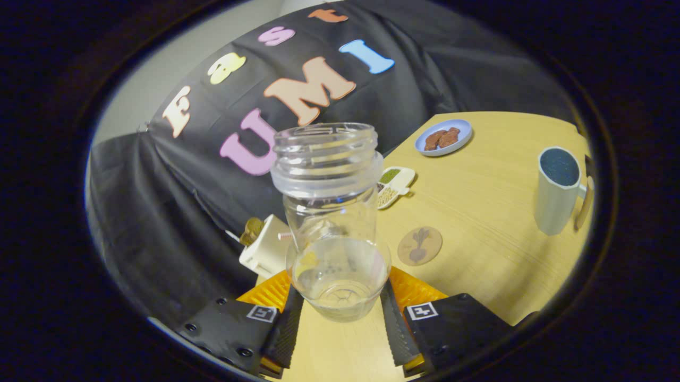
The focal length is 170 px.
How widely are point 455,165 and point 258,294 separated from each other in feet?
1.504

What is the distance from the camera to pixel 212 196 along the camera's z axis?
680mm

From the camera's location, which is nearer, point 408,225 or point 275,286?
point 275,286

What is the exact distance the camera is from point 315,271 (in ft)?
0.297

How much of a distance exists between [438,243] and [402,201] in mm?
162

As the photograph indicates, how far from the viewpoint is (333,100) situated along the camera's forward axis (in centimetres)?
64.4

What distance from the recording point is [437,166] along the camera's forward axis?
0.402m

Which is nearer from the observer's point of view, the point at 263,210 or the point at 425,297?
the point at 425,297

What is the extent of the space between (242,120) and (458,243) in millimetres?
880

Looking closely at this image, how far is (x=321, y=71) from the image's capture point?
57.5 cm

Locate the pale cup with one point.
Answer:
(554, 193)

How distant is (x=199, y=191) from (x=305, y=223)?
926 mm

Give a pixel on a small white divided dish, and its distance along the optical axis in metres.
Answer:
(393, 186), 0.437 metres

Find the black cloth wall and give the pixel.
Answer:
(175,223)

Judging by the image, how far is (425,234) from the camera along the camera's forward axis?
10.98 inches

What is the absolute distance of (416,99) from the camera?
680mm

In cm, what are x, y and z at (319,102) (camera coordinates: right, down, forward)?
(-11.3, -47.2, 63.8)

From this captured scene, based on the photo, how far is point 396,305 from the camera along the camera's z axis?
0.078 metres

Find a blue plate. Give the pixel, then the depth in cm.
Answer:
(461, 127), 42.8 cm

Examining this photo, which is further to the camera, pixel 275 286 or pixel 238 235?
pixel 238 235

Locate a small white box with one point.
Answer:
[263, 250]

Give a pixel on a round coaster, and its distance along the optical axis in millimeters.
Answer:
(420, 245), 268 millimeters

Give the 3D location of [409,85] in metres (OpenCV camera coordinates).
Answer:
(0.318, -0.638, 0.647)
